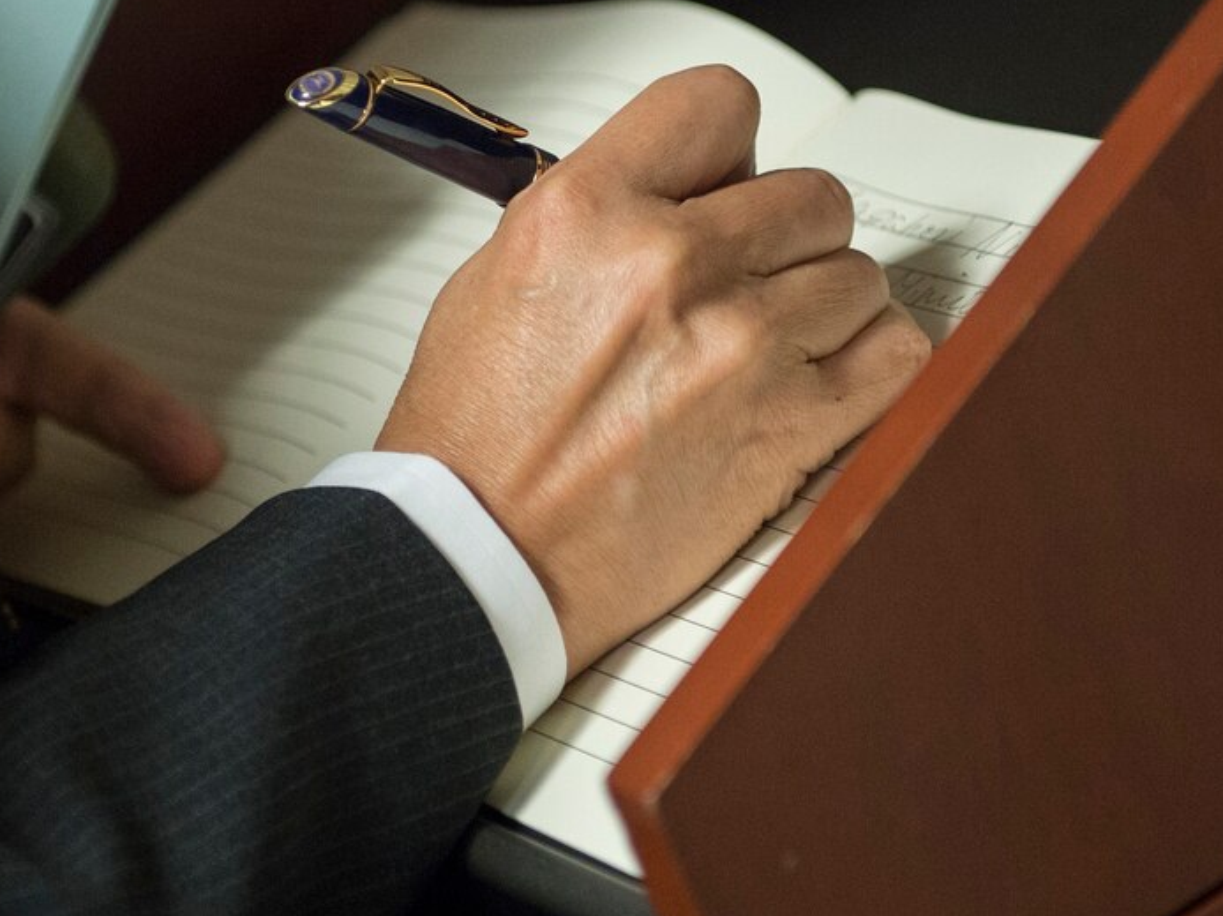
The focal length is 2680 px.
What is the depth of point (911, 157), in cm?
69.7
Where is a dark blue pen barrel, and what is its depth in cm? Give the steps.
Pixel: (450, 145)
Endpoints: (371, 113), (533, 179)
Size in pixels = sqrt((533 - 371)^2 + (179 - 113)^2) = 175 px
True size: about 4.3 cm
Depth = focal length * true size / size in pixels = 2680 * 4.3 / 175 = 65.9 cm
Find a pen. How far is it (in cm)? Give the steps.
Pixel: (424, 126)
Endpoints: (297, 78), (542, 173)
Size in pixels = sqrt((542 - 297)^2 + (173 - 78)^2) = 263 px
True size: about 6.4 cm
Depth = focal length * true size / size in pixels = 2680 * 6.4 / 263 = 65.2 cm
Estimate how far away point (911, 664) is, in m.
0.537
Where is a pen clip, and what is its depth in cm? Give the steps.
Pixel: (442, 99)
Endpoints: (371, 69), (528, 136)
Size in pixels = sqrt((528 - 371)^2 + (136 - 69)^2) = 171 px
True size: about 4.2 cm
Depth = focal length * true size / size in pixels = 2680 * 4.2 / 171 = 65.8 cm
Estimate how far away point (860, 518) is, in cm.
51.8
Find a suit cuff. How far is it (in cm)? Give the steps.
Pixel: (470, 560)
Endpoints: (382, 452), (563, 687)
Size in pixels = sqrt((563 - 382)^2 + (687 - 452)^2) = 297 px
True size: about 6.8 cm
Depth = focal length * true size / size in pixels = 2680 * 6.8 / 297 = 61.4 cm
